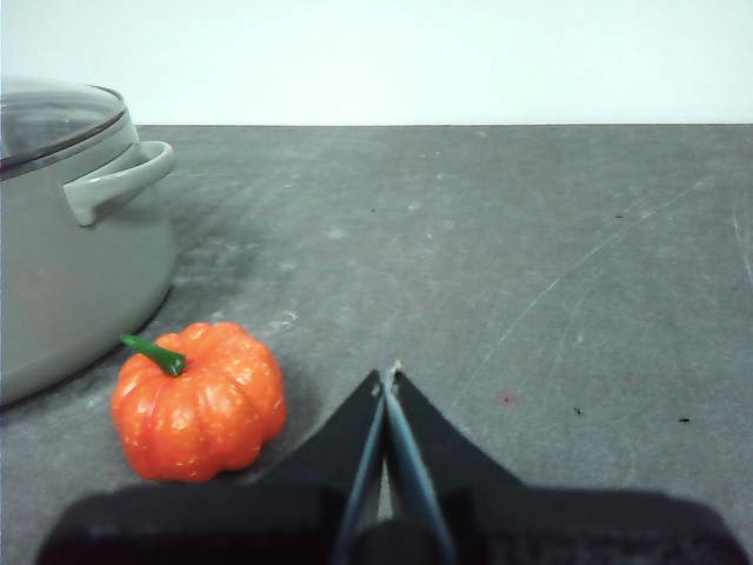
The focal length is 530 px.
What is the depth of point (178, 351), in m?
0.27
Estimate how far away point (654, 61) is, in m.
0.66
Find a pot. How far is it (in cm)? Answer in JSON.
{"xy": [87, 238], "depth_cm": 29.4}
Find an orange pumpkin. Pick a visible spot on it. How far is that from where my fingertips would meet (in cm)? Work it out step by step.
Where the fingertips would meet: pixel (385, 383), depth ≈ 13.4 cm
Orange pumpkin: pixel (197, 399), depth ≈ 23.9 cm
Ahead = object depth - fingertip depth = 23.9 - 13.4 = 10.5 cm
Right of the fingertips ≈ -8.5 cm
Down from the fingertips ≈ 2.8 cm
Straight-line distance = √(ahead² + right² + down²) = √(10.5² + (-8.5)² + 2.8²) = 13.8 cm
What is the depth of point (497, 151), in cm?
64.0
